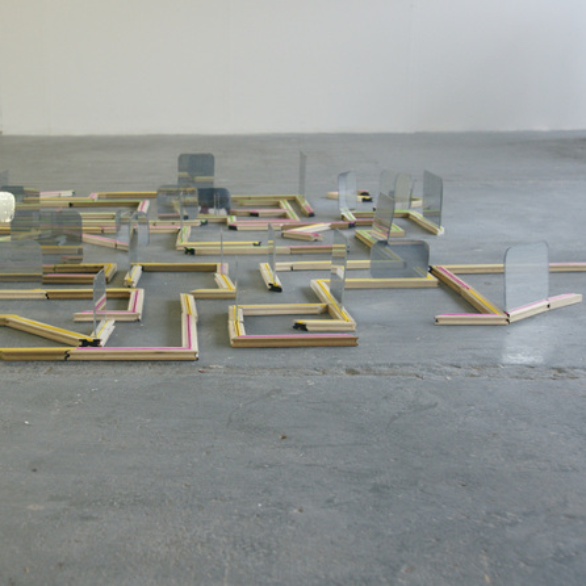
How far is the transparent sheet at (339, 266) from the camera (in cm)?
596.2
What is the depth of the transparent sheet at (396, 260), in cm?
653.1
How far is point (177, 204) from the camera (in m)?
9.034
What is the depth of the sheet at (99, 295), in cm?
532.1
